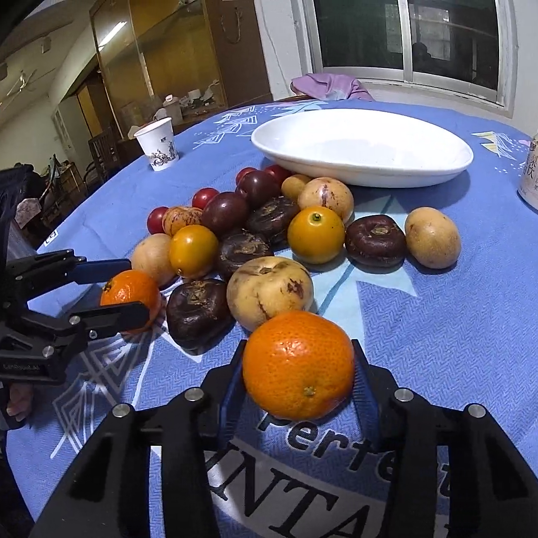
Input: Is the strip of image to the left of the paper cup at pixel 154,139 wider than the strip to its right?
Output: No
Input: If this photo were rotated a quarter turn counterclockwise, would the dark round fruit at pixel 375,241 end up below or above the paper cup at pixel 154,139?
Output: Above
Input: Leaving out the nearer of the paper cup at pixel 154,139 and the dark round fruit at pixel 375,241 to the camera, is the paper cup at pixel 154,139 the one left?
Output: Yes
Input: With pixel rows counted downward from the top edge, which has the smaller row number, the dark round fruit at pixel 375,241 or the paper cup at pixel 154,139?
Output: The paper cup
